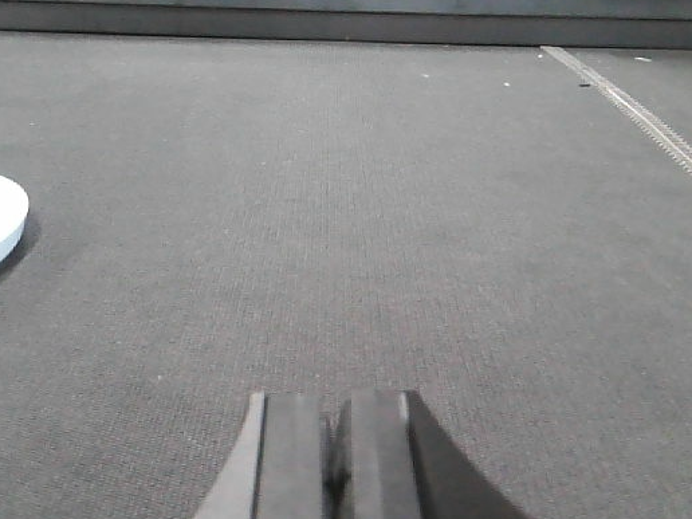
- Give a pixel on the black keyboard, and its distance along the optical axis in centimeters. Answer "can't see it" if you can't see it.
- can't see it
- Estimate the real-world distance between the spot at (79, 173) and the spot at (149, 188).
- 6.0 centimeters.
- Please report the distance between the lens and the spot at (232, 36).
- 100.6 centimeters.
